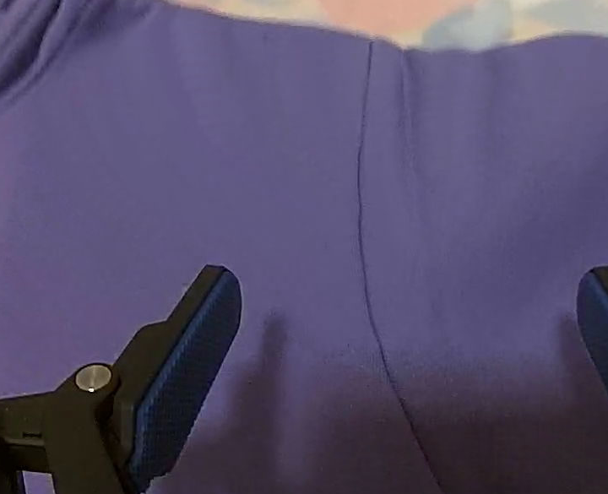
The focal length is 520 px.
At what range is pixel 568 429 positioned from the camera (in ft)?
0.41

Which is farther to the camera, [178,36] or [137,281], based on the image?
[178,36]

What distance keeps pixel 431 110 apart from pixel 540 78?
0.04m

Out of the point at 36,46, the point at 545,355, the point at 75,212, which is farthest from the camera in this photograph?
the point at 36,46

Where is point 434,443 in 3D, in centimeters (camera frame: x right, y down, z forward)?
(3.2, 5.5, 13.1)

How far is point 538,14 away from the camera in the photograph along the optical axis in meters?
0.20

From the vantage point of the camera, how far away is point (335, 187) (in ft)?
0.54

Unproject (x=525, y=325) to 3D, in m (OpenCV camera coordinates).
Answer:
(0.062, 0.025, 0.139)

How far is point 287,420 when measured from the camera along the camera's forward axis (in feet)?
0.46

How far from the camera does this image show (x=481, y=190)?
0.16 meters

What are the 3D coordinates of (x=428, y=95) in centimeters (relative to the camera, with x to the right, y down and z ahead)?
(4.4, -5.4, 17.6)

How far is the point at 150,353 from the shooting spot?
9.2cm

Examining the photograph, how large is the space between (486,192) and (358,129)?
4.9 cm

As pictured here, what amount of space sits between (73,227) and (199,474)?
0.09 meters

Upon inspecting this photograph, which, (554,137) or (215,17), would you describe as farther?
(215,17)

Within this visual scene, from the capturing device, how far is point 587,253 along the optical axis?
14.5cm

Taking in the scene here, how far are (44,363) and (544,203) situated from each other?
171mm

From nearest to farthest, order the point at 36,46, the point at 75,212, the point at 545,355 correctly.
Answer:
1. the point at 545,355
2. the point at 75,212
3. the point at 36,46

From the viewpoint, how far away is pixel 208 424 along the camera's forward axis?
145 millimetres

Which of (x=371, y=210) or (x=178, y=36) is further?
(x=178, y=36)

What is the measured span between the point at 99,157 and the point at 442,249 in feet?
0.42

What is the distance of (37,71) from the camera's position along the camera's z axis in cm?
22.0

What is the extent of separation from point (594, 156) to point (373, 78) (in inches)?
3.37
